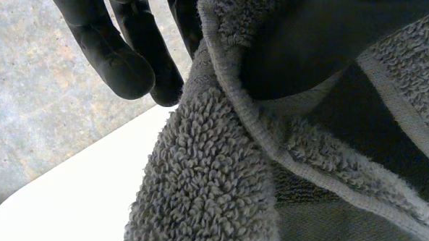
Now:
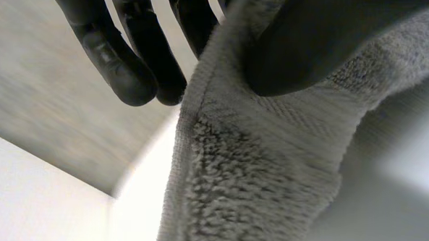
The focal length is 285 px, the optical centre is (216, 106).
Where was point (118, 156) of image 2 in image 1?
[23, 163]
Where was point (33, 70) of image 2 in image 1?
out of view
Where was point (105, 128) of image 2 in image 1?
[20, 128]
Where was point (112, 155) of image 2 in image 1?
[16, 160]
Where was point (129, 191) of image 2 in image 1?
[16, 208]
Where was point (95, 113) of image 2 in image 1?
[15, 109]
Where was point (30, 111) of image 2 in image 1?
out of view
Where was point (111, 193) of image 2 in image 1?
out of view
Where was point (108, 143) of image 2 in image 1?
[17, 146]
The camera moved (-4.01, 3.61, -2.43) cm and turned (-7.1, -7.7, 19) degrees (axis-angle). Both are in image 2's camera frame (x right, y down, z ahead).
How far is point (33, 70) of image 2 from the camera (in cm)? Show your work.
Match in image 1: out of view, so can't triangulate
Estimated depth ≈ 58.6 cm
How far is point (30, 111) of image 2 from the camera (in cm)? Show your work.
Match in image 1: out of view, so can't triangulate
Estimated depth ≈ 60.3 cm
